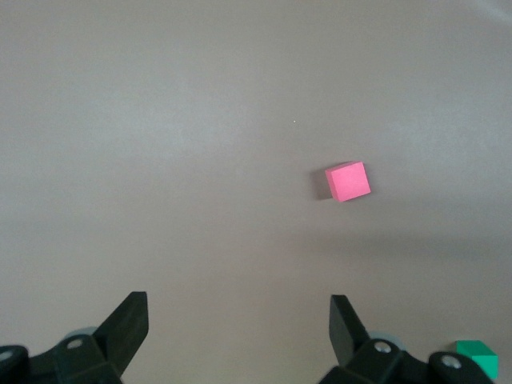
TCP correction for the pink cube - 172 mm to the right and 56 mm up
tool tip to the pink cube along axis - 407 mm
